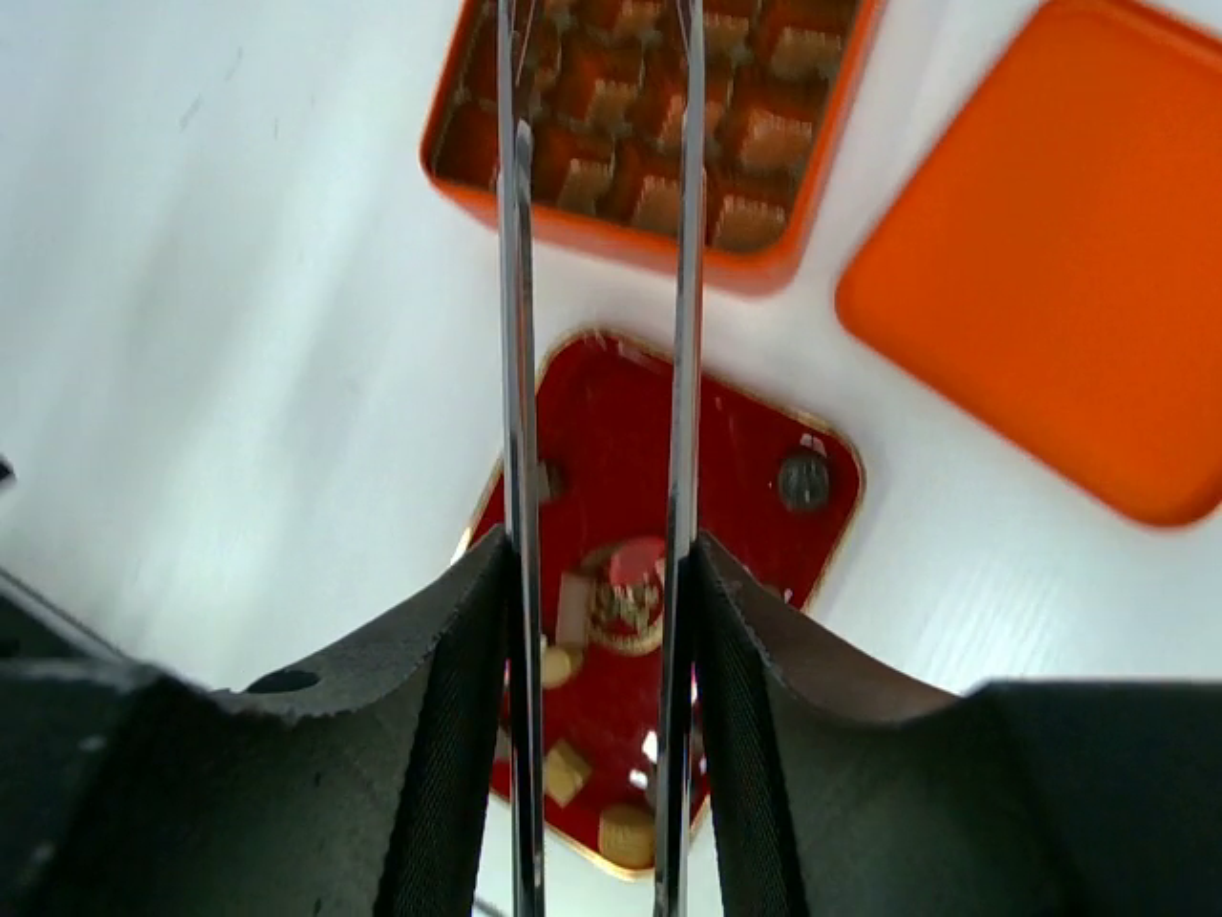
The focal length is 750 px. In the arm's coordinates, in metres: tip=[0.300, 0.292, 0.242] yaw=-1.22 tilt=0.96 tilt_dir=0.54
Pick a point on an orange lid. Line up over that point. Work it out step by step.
Orange lid: pixel (1037, 276)
Spot straight below the gripper: (732, 522)
Gap right in the picture ≈ 0.137 m
Gap up in the picture ≈ 0.111 m
Picture right, in the arm's axes = (cos(yaw), sin(yaw)) = (cos(-1.22), sin(-1.22)) = (0.344, -0.939)
Picture up, in the arm's axes = (-sin(yaw), cos(yaw)) = (0.939, 0.344)
Move = gap right × picture right + gap up × picture up = 0.137 × (0.344, -0.939) + 0.111 × (0.939, 0.344) = (0.151, -0.090) m
Target = tip + move = (0.300, 0.292) + (0.151, -0.090) = (0.451, 0.202) m
Length of the move = √(0.151² + (-0.090)²) = 0.176 m
Lined up before moving (within 0.02 m)? 0.176 ≥ 0.02, so no
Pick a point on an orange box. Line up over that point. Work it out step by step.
Orange box: pixel (787, 56)
Spot straight below the gripper: (732, 522)
Gap right in the picture ≈ 0.030 m
Gap up in the picture ≈ 0.225 m
Picture right, in the arm's axes = (cos(yaw), sin(yaw)) = (cos(-1.22), sin(-1.22)) = (0.344, -0.939)
Picture up, in the arm's axes = (-sin(yaw), cos(yaw)) = (0.939, 0.344)
Move = gap right × picture right + gap up × picture up = 0.030 × (0.344, -0.939) + 0.225 × (0.939, 0.344) = (0.222, 0.049) m
Target = tip + move = (0.300, 0.292) + (0.222, 0.049) = (0.522, 0.341) m
Length of the move = √(0.222² + 0.049²) = 0.227 m
Lined up before moving (within 0.02 m)? 0.227 ≥ 0.02, so no
